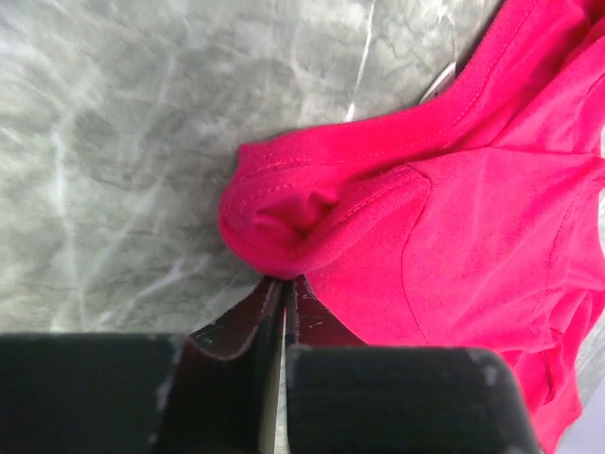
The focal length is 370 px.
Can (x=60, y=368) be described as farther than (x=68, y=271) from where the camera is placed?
No

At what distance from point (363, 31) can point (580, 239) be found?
10.07 inches

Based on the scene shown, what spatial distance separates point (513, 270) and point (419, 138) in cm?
14.1

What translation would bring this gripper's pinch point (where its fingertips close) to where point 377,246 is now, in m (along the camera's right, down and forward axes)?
(0.041, -0.010, 0.019)

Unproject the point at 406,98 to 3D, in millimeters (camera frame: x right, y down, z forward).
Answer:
(43, -54, 152)

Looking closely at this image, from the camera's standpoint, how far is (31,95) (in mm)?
91

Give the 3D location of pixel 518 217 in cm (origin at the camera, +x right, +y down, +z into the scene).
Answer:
(13.1, -0.7, 22.2)

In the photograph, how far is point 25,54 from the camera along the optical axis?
87 mm

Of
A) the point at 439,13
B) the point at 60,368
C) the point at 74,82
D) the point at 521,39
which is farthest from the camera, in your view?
the point at 521,39

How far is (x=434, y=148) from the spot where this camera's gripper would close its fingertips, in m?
0.09

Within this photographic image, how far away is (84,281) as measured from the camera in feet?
0.38

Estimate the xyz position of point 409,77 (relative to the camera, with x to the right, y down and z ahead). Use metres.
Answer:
(0.044, -0.062, 0.149)

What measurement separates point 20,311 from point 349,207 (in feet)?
0.37

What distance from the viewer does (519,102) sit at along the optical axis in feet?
0.59

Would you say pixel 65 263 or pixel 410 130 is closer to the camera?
pixel 65 263

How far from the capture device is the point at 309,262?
14.0cm

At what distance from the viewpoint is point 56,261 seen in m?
0.11

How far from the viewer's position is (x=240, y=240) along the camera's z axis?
0.13m

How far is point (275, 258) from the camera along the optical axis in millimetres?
137

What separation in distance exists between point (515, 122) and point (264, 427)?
0.598ft

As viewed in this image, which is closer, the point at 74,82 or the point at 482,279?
the point at 74,82

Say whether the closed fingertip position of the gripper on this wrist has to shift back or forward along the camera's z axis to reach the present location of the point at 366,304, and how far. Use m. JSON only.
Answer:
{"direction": "forward", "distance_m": 0.032}

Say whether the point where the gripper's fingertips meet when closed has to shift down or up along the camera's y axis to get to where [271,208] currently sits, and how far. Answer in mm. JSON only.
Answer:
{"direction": "up", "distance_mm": 25}

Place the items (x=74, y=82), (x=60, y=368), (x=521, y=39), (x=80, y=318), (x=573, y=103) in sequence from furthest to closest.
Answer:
1. (x=573, y=103)
2. (x=521, y=39)
3. (x=80, y=318)
4. (x=74, y=82)
5. (x=60, y=368)

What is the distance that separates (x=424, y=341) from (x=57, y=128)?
20.4 cm

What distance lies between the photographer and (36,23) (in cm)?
8.6

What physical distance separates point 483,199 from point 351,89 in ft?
0.35
